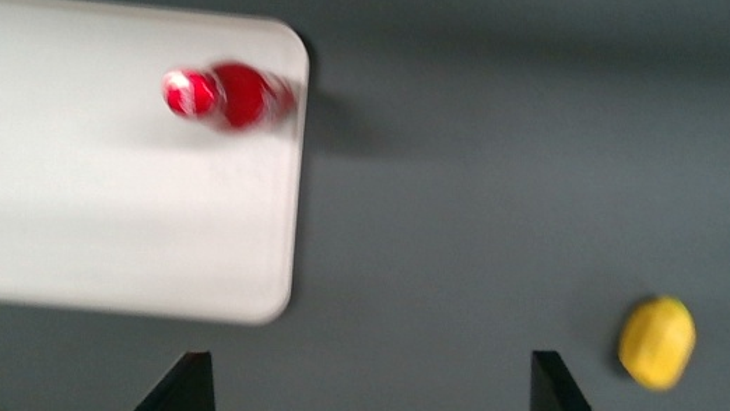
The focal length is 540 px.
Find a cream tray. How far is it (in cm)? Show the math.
Pixel: (72, 190)
Edges: (103, 309), (130, 5)
Apparent size = sqrt((130 - 103)^2 + (309 - 5)^2) = 305 px
True size: about 27.9 cm
Distance = focal length * true size / apparent size = 540 * 27.9 / 305 = 49.4 cm
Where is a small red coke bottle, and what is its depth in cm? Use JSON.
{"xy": [224, 97], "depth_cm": 33.5}
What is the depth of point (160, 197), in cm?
48.9
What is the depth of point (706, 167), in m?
0.51
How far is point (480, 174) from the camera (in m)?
0.50
